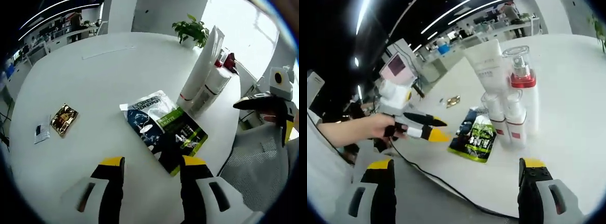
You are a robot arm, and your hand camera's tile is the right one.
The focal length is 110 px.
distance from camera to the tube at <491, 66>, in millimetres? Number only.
141
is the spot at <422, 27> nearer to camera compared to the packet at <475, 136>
Nope.
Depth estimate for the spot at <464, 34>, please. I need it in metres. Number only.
3.646
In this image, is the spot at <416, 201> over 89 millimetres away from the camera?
Yep.
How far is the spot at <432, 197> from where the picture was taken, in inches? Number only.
7.5
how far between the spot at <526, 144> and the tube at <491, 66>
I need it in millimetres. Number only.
162
